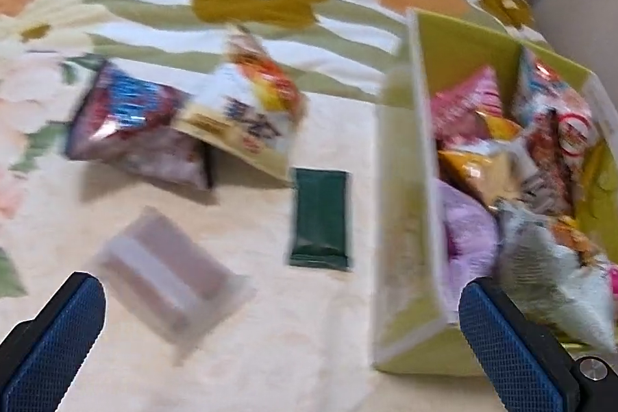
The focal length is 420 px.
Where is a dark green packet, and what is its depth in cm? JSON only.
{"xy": [320, 217], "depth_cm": 36.4}
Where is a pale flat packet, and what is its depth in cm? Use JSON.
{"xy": [175, 281], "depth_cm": 27.8}
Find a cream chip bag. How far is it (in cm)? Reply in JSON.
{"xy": [247, 113], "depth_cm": 34.0}
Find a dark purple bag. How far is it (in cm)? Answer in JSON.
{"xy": [138, 127], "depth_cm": 30.9}
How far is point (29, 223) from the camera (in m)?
0.308
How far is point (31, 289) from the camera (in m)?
0.277
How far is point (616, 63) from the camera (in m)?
0.876
